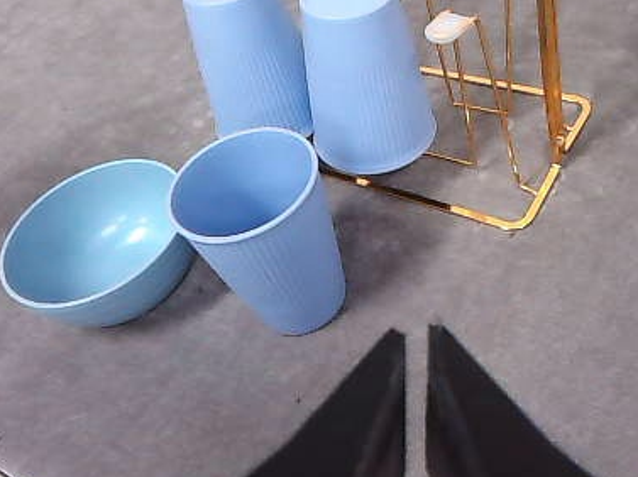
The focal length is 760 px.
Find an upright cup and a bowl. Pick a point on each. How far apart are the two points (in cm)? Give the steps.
Upright cup: pixel (266, 230), depth: about 37.2 cm
Bowl: pixel (87, 244), depth: about 52.0 cm
Offset across the image: about 15.1 cm
Depth offset = 52.0 - 37.2 = 14.8 cm
Straight-line distance = sqrt(offset across the image^2 + depth offset^2) = sqrt(15.1^2 + 14.8^2) = 21.1 cm
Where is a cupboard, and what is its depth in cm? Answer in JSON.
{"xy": [544, 22], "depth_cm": 42.8}
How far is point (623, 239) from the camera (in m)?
0.457
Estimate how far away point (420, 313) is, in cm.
45.1
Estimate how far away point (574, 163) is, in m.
0.509
